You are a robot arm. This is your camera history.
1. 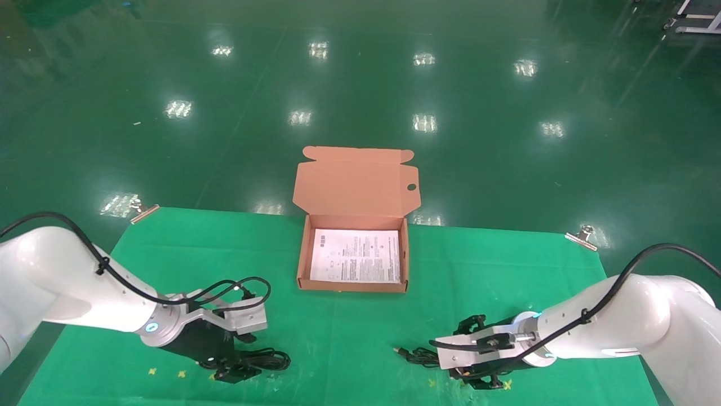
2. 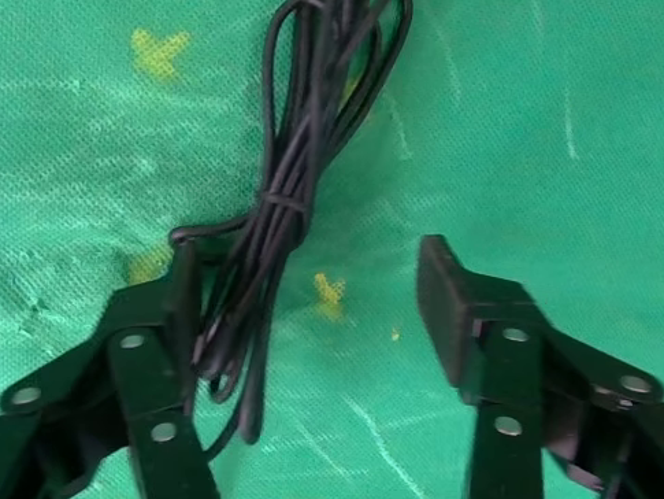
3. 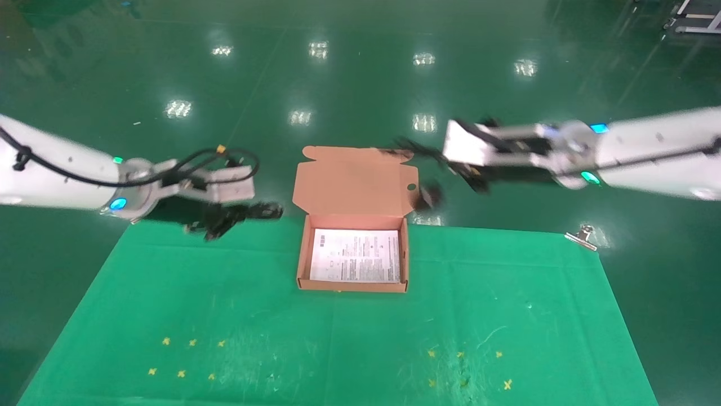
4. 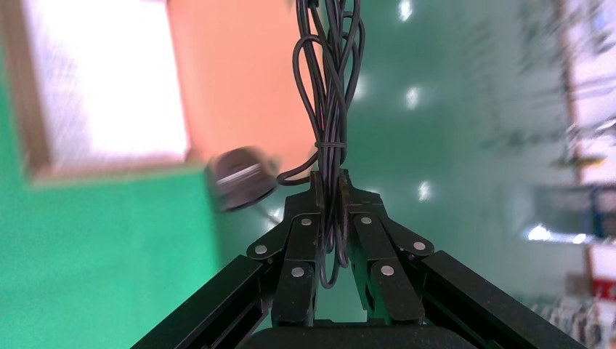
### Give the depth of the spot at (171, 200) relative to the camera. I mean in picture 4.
about 396 mm

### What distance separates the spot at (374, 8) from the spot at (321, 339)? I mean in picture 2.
about 92 mm

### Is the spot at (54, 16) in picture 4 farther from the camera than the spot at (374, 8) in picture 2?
yes

